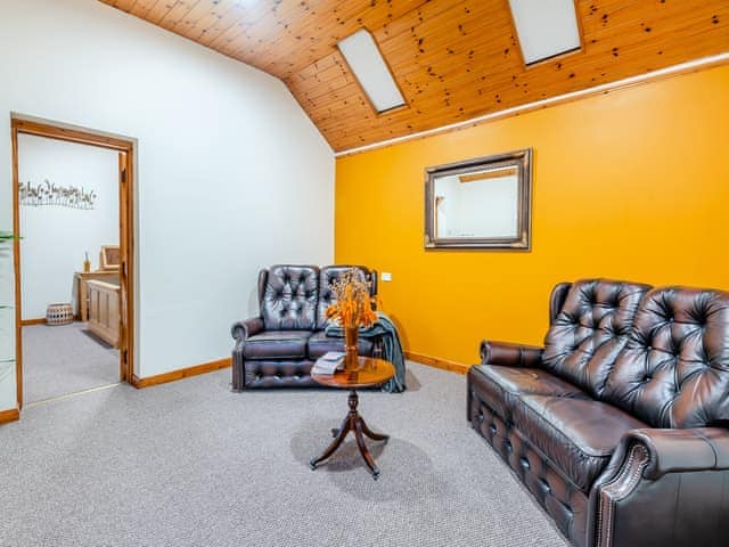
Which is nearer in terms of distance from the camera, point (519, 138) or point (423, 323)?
point (519, 138)

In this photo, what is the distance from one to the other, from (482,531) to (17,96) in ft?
13.8

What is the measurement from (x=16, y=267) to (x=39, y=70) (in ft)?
5.04

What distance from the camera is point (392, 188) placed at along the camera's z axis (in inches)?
185

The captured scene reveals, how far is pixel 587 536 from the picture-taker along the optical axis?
1.51m

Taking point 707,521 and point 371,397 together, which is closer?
point 707,521

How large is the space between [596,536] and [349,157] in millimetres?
4724

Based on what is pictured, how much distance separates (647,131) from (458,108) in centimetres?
166

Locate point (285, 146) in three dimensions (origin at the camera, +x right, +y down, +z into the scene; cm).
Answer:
(-101, -162, 480)

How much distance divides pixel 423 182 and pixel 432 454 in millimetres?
2952

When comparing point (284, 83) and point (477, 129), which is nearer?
point (477, 129)

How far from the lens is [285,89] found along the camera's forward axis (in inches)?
187

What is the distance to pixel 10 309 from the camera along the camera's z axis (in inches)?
111

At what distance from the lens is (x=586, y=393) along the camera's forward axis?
2322 mm

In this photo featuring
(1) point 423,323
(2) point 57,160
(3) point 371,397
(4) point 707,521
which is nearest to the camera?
(4) point 707,521

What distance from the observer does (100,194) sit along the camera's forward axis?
673 cm

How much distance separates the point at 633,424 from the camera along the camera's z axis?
185 centimetres

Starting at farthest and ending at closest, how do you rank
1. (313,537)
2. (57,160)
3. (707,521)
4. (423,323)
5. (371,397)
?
(57,160) → (423,323) → (371,397) → (313,537) → (707,521)

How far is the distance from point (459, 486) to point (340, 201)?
4039 mm

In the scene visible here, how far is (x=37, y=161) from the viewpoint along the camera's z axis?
6035mm

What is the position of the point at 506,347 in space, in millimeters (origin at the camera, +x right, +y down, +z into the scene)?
(1050, 544, 2789)

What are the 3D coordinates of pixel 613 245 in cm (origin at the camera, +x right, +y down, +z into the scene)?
(206, -23, 312)

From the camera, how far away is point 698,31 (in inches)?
99.7
